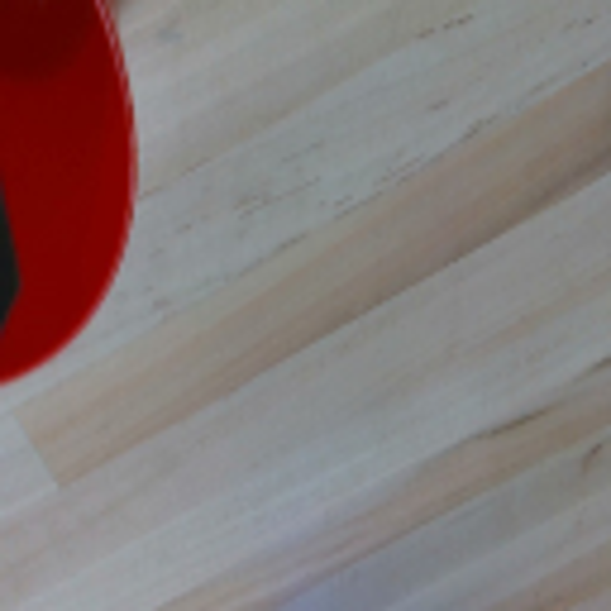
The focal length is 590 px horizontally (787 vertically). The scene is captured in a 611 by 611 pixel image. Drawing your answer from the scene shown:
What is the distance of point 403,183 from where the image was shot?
209 millimetres

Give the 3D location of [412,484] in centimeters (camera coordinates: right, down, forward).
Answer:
(5.0, 6.4, 27.8)

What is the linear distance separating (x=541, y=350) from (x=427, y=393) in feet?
0.167

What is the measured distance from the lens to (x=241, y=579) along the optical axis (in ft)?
0.934

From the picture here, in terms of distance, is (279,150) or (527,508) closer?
(279,150)

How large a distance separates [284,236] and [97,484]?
11.2cm

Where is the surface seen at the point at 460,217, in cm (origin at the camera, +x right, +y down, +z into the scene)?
(5.7, -2.4, 21.9)

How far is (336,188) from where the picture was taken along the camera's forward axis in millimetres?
206

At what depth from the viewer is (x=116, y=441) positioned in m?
0.236

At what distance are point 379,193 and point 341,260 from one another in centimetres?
2.3

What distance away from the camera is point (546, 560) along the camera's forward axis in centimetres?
32.2

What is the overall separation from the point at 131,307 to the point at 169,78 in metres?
0.065

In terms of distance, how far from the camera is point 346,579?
299 mm

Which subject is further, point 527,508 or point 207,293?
point 527,508

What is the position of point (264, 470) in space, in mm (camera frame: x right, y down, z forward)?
(-18, 54, 257)

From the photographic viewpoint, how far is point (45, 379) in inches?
8.61

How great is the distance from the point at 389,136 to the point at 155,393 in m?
0.115

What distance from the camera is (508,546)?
310 mm

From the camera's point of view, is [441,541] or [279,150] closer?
[279,150]

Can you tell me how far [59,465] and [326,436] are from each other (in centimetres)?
10.9

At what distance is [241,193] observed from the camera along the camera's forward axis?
20.1 cm
